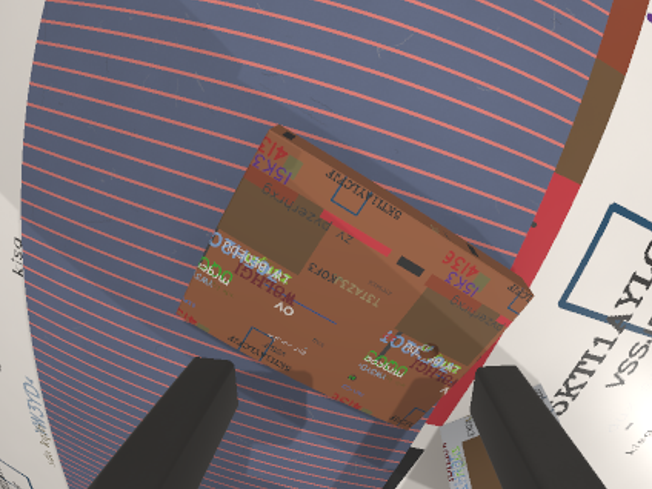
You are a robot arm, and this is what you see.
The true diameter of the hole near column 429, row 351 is 0.7 cm.
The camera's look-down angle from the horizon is 67 degrees.
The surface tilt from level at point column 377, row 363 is 0 degrees.
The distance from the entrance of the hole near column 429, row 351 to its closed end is 0.5 cm.
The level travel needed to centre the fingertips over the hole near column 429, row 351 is 2.9 cm.
